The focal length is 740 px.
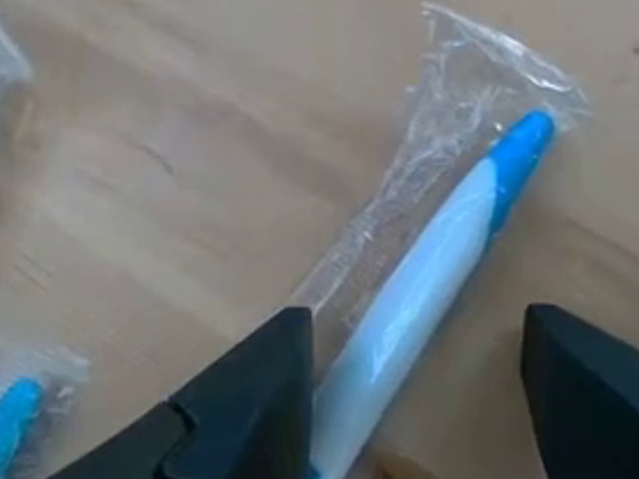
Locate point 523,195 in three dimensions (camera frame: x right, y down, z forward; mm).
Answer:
(32, -7, 114)

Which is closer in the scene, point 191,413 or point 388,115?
point 191,413

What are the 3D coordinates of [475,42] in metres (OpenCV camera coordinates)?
(0.025, -0.032, 0.117)

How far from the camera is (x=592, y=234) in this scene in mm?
111

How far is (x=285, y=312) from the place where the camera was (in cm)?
10.3

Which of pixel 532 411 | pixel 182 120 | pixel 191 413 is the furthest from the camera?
pixel 182 120

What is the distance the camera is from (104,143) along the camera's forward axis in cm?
12.5

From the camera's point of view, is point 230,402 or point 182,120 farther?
point 182,120

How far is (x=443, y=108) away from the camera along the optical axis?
0.117m

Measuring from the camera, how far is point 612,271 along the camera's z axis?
0.110 metres

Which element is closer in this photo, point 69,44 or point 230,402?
point 230,402

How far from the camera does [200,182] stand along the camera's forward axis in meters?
0.122

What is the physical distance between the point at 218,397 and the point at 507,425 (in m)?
0.053

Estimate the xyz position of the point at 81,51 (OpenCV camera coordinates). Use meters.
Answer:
(-0.040, -0.032, 0.127)

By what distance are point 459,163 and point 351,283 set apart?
25 mm

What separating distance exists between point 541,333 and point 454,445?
0.026 metres

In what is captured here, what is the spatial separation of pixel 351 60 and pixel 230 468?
2.97 inches

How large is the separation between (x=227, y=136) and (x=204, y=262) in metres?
0.021

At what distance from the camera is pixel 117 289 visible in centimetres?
12.2

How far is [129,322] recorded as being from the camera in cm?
12.1

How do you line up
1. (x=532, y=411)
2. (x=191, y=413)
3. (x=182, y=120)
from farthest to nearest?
(x=182, y=120) > (x=532, y=411) > (x=191, y=413)

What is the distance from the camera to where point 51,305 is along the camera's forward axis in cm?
12.3

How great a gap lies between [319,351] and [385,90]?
1.68 inches
